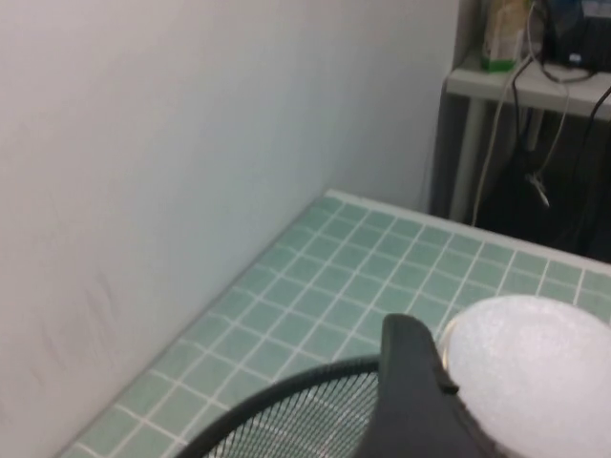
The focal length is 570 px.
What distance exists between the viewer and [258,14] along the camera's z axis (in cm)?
56.4

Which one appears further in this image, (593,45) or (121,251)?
(593,45)

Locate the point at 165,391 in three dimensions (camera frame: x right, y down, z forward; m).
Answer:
(-0.133, 0.152, 0.566)

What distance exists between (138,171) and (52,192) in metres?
0.087

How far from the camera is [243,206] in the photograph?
65.2 centimetres

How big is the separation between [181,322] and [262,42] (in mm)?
304

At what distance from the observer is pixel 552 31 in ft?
3.811

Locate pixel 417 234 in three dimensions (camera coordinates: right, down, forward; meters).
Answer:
(0.156, -0.003, 0.775)

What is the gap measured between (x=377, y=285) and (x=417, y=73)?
1.574 feet

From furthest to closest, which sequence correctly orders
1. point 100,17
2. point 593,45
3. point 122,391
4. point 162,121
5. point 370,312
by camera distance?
point 593,45 > point 370,312 > point 122,391 > point 162,121 > point 100,17

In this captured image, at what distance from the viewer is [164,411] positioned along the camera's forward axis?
0.547 meters

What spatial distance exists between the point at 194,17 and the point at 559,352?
45.1cm

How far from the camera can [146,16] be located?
0.443 meters

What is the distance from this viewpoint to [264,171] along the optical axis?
0.667 m

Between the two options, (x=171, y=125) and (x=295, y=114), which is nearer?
(x=171, y=125)

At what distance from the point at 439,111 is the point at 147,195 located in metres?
0.810

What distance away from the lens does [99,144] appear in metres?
0.437

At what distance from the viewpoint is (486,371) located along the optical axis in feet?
0.358

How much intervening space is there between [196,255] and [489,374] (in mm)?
512

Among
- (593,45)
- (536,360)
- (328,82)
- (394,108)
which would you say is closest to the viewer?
(536,360)

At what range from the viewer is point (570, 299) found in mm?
665

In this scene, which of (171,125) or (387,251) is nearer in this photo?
(171,125)

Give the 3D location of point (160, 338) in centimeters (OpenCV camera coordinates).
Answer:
(-14.4, 10.4, 59.3)
